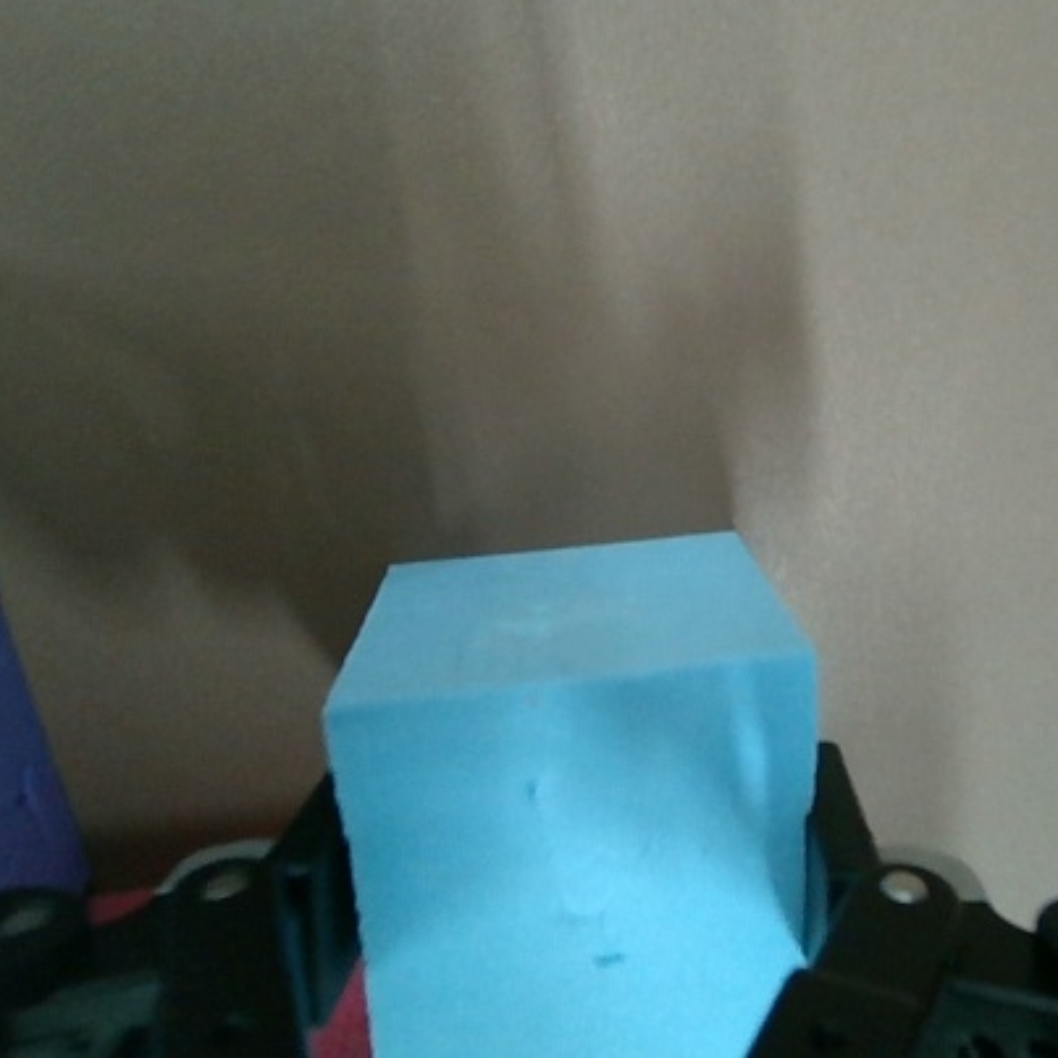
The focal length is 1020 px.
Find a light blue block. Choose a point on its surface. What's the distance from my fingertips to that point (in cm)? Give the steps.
Where the fingertips would meet: pixel (592, 823), depth ≈ 16.4 cm
Light blue block: pixel (576, 731), depth ≈ 12.7 cm
Ahead = object depth - fingertip depth = 12.7 - 16.4 = -3.7 cm
Right of the fingertips ≈ 0.0 cm
Down from the fingertips ≈ -2.6 cm
Straight-line distance = √(ahead² + right² + down²) = √((-3.7)² + 0.0² + (-2.6)²) = 4.5 cm
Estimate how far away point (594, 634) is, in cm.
14.0
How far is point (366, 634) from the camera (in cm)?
14.5
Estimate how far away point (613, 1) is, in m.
0.151
